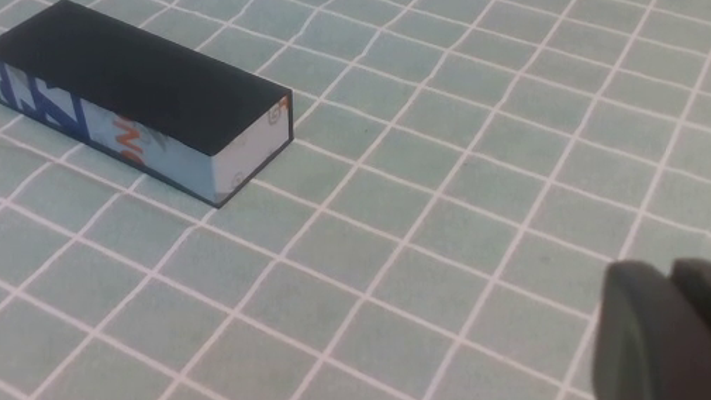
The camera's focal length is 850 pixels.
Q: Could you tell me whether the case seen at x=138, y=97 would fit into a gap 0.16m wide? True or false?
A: true
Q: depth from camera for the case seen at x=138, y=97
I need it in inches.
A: 18.6in
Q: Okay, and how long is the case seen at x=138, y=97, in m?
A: 0.181m
